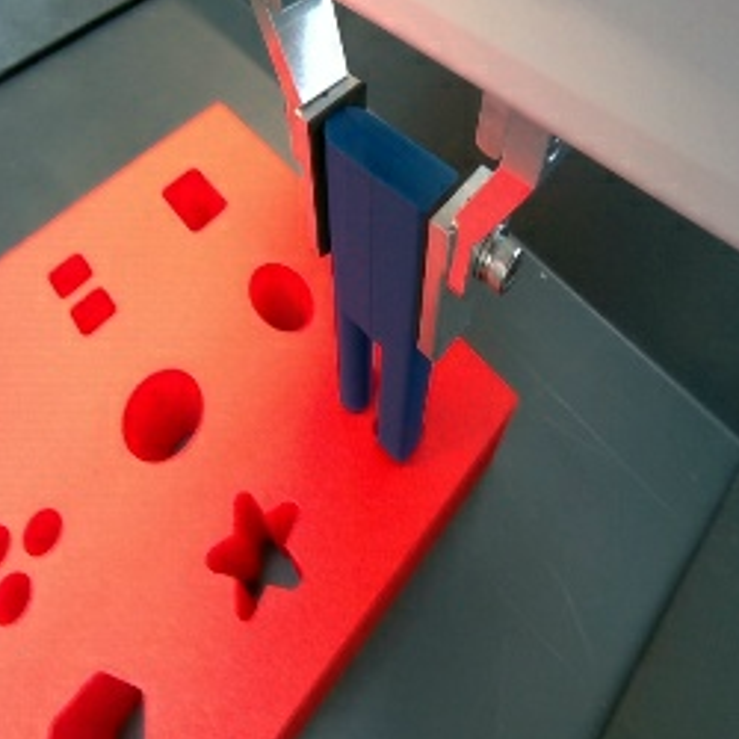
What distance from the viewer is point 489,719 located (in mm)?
201

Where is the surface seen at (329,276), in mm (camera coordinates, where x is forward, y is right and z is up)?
(235, -20, 36)

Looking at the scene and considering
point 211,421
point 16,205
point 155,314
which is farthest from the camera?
point 16,205

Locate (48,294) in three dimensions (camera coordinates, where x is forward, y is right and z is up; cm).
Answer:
(23.0, -16.3, 2.9)

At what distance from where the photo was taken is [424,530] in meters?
0.185

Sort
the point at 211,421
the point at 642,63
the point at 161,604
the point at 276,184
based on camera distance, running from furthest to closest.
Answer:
the point at 276,184
the point at 211,421
the point at 161,604
the point at 642,63

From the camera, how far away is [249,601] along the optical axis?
187mm

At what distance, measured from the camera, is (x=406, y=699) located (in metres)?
0.203

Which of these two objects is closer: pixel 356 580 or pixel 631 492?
pixel 356 580

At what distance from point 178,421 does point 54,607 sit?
0.084 meters

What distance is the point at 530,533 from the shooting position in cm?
23.3

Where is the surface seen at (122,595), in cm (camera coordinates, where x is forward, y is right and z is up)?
(17.3, -9.4, -6.5)

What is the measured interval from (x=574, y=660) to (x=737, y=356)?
146mm

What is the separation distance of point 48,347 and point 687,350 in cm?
33.3

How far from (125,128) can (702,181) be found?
395 mm

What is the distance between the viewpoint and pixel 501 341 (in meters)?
0.279

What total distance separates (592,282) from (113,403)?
0.269m

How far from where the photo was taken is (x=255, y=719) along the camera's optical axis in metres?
0.158

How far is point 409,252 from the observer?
12.5 centimetres

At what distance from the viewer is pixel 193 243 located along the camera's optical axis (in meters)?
0.243

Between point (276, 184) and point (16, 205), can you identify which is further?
point (16, 205)

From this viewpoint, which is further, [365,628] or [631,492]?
[631,492]

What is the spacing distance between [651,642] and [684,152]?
20.3cm
